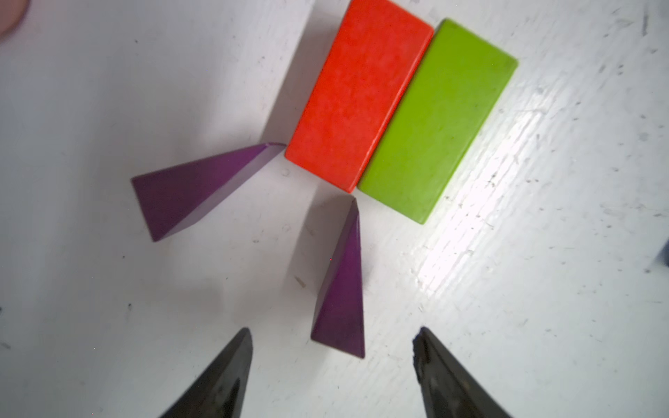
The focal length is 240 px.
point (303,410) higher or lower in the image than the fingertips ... lower
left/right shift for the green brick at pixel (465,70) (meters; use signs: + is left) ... -0.04
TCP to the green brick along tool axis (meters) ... 0.03
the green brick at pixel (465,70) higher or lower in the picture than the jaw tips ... higher
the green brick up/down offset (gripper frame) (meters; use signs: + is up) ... +0.09
